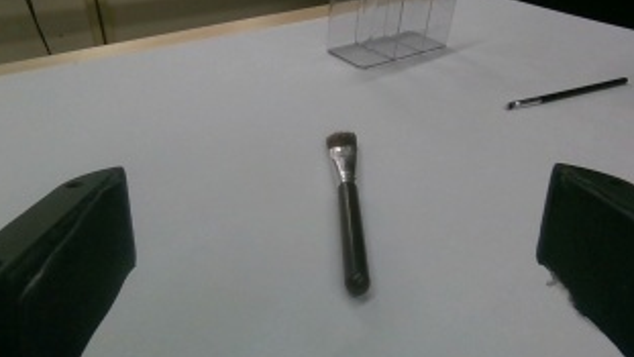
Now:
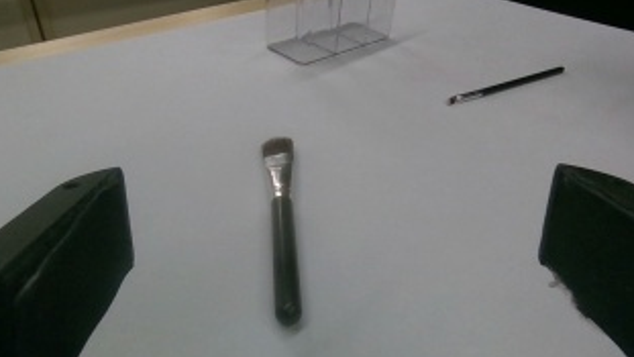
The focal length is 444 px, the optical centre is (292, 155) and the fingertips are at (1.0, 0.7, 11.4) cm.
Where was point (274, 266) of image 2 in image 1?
[342, 242]
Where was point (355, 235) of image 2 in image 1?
[418, 221]
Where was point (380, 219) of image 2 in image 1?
[442, 209]
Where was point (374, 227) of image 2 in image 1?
[436, 216]
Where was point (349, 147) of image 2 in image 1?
[410, 144]
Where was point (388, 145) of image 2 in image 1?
[447, 144]
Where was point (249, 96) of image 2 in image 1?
[312, 95]
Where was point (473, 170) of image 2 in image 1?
[533, 171]
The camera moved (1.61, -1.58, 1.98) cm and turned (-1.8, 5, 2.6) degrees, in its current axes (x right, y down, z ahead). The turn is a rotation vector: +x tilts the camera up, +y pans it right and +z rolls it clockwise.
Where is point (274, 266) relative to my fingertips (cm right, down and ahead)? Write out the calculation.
In image 1: (342, 242)
Lens distortion: small
Corrected for the turn = (342, 242) rotated by (1.8, -5, -2.6) degrees = (306, 226)
Parallax in y = 226 - 266 = -40 px
Pixels from centre = 226 - 155 = 71 px
Depth = (focal length * move down - pixels from centre * move ahead) / parallax = (444 * (-1.58) - 71 * 1.98) / (-40) = (-701.52 - 140.58) / (-40) = -842.1 / (-40) = 21.1 cm
Right of the camera = (x - centre x) * depth / focal length = (274 - 292) * 21.1 / 444 = -0.9 cm
Down from the camera = (y - centre y) * depth / focal length = (266 - 155) * 21.1 / 444 = 5.3 cm
Offset = (right, down, depth) - fingertips = (-0.9, 5.3, 21.1) - (1.0, 0.7, 11.4) = (-1.9, 4.6, 9.7) cm
Would closing now pinch that exact spot? no
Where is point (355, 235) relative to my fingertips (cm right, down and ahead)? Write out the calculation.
In image 1: (418, 221)
Lens distortion: small
Corrected for the turn = (418, 221) rotated by (1.8, -5, -2.6) degrees = (379, 201)
Parallax in y = 201 - 235 = -34 px
Pixels from centre = 201 - 155 = 46 px
Depth = (focal length * move down - pixels from centre * move ahead) / parallax = (444 * (-1.58) - 46 * 1.98) / (-34) = (-701.52 - 91.08) / (-34) = -792.6 / (-34) = 23.3 cm
Right of the camera = (x - centre x) * depth / focal length = (355 - 292) * 23.3 / 444 = 3.3 cm
Down from the camera = (y - centre y) * depth / focal length = (235 - 155) * 23.3 / 444 = 4.2 cm
Offset = (right, down, depth) - fingertips = (3.3, 4.2, 23.3) - (1.0, 0.7, 11.4) = (2.3, 3.5, 11.9) cm
Would closing now pinch that exact spot? no
